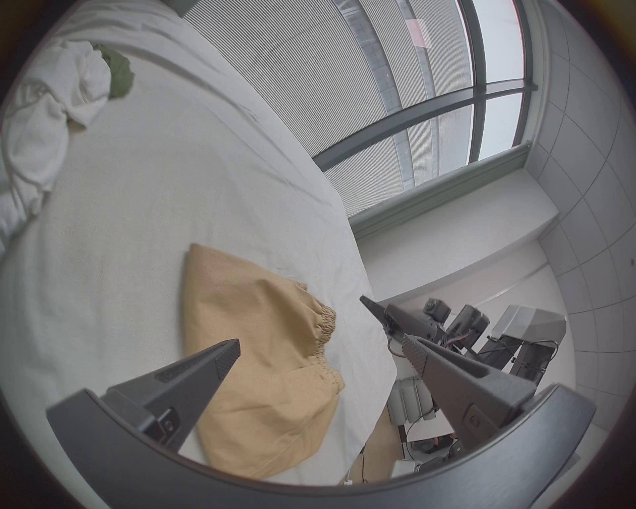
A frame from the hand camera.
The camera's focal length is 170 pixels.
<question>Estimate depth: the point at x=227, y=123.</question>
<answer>314mm</answer>
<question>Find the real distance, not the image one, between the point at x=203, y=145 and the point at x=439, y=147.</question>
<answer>1760mm</answer>
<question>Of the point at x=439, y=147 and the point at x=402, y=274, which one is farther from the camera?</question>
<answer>the point at x=402, y=274</answer>
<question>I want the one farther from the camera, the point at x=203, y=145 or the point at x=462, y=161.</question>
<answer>the point at x=462, y=161</answer>
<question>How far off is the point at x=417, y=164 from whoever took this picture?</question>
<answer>1309mm</answer>
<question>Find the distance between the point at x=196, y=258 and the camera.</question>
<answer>153mm</answer>
